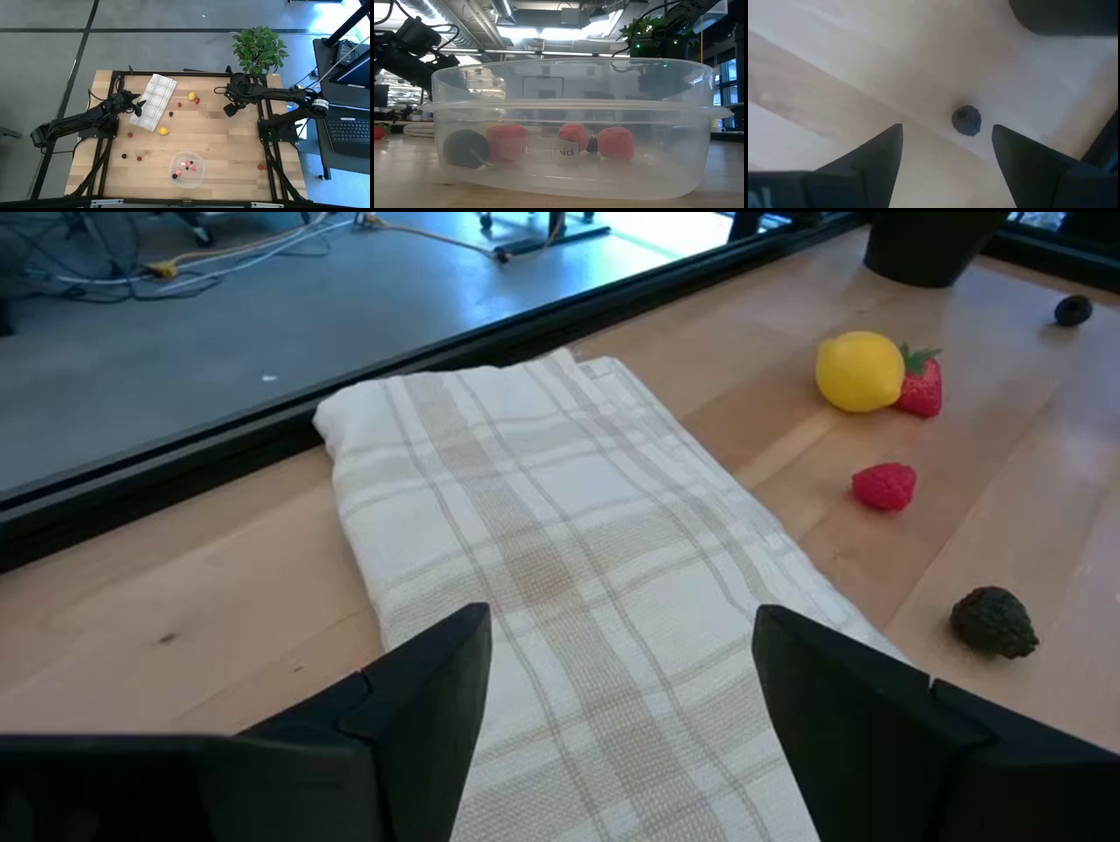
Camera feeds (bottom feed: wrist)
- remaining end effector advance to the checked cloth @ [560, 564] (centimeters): 10.5
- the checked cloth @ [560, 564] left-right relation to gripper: left
